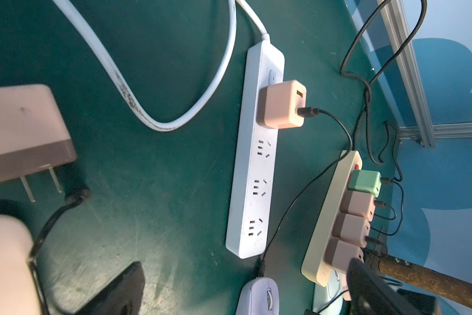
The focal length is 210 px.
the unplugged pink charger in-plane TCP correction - 12.4 centimetres left, 4.5 centimetres up
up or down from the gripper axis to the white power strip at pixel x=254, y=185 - down
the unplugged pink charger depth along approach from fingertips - 3.8 centimetres
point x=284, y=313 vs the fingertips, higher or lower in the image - lower
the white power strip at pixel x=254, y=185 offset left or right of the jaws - 1.0 centimetres right
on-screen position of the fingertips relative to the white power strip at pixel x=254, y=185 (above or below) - below
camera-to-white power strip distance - 22.8 centimetres
